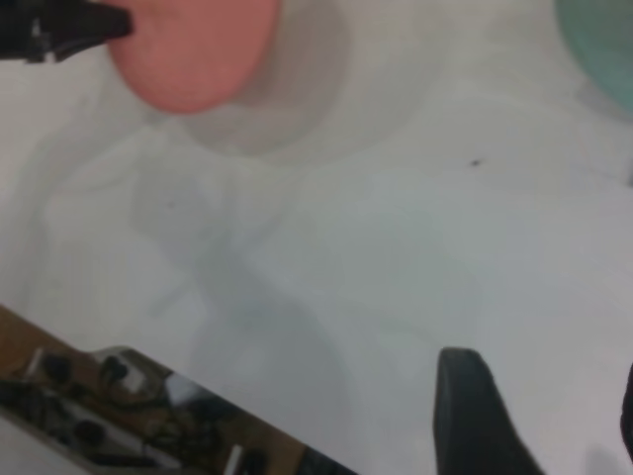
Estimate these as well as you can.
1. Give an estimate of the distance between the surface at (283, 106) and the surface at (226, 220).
0.117 meters
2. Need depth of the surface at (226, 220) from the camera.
0.536 meters
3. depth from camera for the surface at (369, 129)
0.502 meters
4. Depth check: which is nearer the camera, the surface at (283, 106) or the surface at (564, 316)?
The surface at (564, 316)
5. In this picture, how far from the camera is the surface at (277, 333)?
0.476 meters
